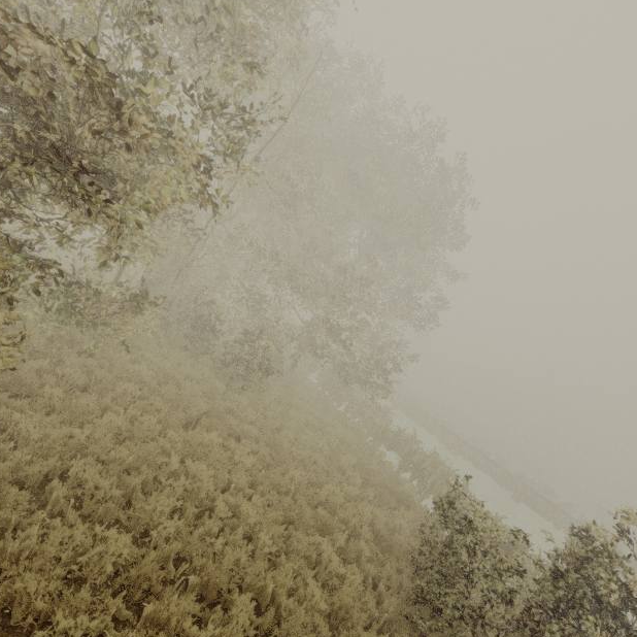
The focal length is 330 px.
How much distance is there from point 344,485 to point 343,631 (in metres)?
4.65

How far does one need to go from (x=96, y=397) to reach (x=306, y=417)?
9.12 meters

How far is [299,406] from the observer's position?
15.5 m

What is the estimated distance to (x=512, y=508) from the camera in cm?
2571

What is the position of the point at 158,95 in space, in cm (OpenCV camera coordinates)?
(-215, -299, 441)

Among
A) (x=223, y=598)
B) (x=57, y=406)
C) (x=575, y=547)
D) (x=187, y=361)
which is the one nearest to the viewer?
(x=223, y=598)

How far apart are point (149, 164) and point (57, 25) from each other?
2.25 m

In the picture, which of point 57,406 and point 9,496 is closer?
point 9,496

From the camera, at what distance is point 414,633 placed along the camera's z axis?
673 cm

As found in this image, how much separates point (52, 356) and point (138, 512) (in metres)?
4.43

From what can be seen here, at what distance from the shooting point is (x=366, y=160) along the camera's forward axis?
48.4 feet

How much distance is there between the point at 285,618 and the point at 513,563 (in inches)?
163

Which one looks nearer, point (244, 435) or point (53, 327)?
point (53, 327)

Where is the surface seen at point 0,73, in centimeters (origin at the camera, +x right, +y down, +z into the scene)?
(-283, -218, 291)

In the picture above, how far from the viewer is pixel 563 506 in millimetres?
33088

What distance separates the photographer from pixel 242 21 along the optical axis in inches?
183

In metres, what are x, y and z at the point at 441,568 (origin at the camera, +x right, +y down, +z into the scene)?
(2.57, 5.23, 6.91)

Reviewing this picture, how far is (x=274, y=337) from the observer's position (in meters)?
15.2

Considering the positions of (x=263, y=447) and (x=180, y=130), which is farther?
(x=263, y=447)

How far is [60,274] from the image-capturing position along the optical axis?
4.42m

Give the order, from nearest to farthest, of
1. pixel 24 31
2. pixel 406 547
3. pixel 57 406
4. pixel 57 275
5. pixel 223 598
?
1. pixel 24 31
2. pixel 57 275
3. pixel 223 598
4. pixel 57 406
5. pixel 406 547

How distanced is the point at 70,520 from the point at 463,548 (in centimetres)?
671

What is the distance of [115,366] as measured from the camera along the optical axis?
8492 mm
